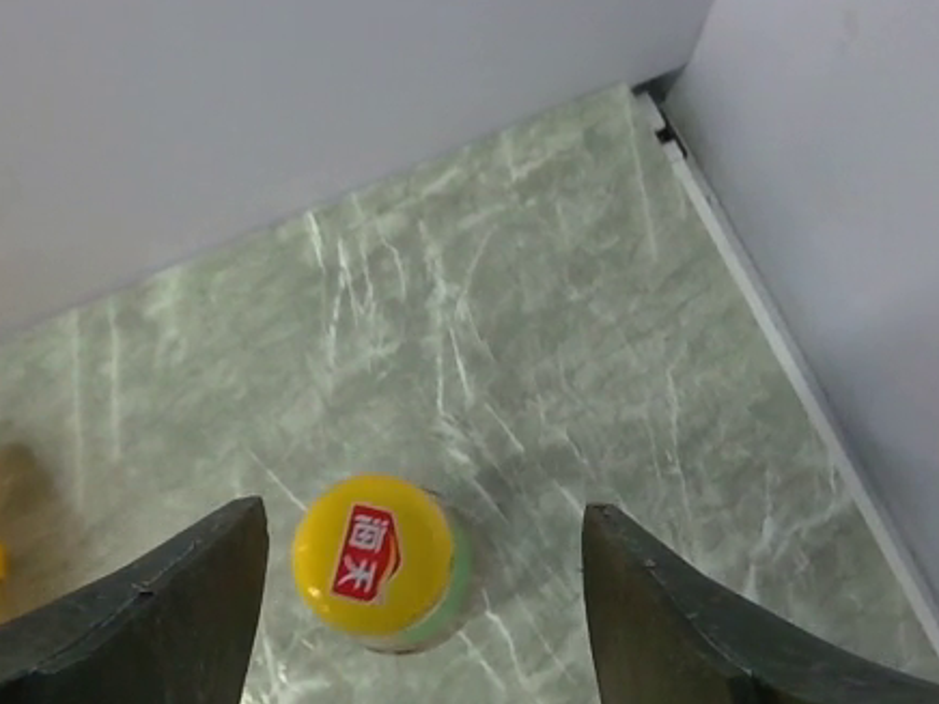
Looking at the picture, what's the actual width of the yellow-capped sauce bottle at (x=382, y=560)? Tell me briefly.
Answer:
Looks like 3.7 cm.
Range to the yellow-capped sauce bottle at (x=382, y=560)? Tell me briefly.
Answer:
17.0 cm or so.
